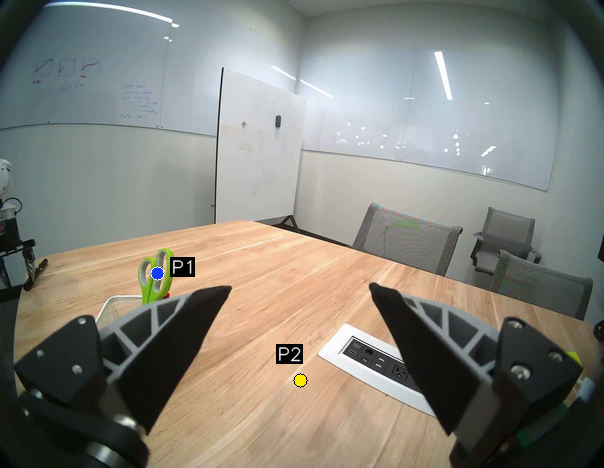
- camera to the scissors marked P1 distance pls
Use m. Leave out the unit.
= 0.31
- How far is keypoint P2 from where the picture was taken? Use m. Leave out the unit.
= 0.35
